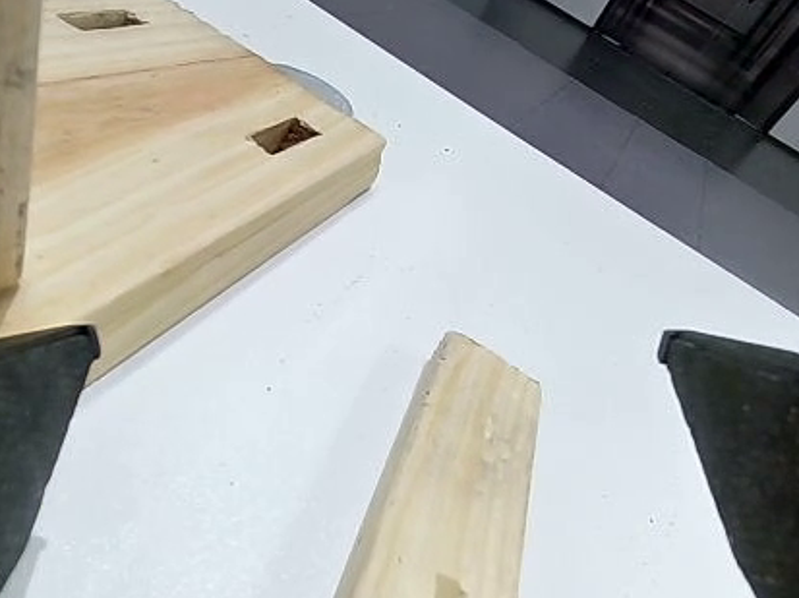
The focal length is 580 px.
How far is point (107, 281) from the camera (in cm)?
14.2
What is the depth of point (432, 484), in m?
0.141
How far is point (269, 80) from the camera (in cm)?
25.5
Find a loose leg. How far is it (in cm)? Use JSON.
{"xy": [447, 467], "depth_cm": 14.7}
